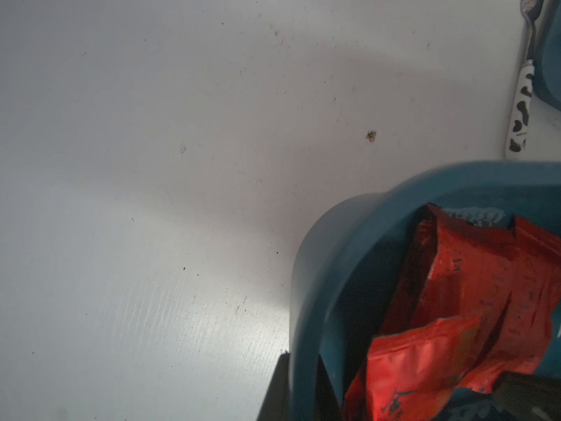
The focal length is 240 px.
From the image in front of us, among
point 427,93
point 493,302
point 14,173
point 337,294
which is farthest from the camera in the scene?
point 427,93

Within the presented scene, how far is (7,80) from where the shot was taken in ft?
0.580

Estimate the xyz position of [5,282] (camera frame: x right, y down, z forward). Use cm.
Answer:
(-21.6, 5.3, 17.8)

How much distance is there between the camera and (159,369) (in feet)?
0.643

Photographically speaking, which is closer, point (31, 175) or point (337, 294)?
point (337, 294)

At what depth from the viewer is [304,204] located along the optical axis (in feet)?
0.695

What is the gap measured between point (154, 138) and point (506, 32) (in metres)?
0.346

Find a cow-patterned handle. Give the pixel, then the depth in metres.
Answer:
(520, 109), 0.235 metres

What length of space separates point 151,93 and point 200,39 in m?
0.059

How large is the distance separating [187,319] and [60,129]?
0.175m

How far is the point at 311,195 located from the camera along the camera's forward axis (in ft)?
0.698

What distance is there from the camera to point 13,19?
178 millimetres

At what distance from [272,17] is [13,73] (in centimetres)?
20.8

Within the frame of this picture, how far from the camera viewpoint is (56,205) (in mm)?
183

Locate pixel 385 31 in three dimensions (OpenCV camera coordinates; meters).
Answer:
(0.096, -0.153, 0.221)

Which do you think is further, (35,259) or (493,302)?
(35,259)

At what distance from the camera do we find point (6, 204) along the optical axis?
17.7 centimetres

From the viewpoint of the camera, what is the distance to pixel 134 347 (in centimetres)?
19.3
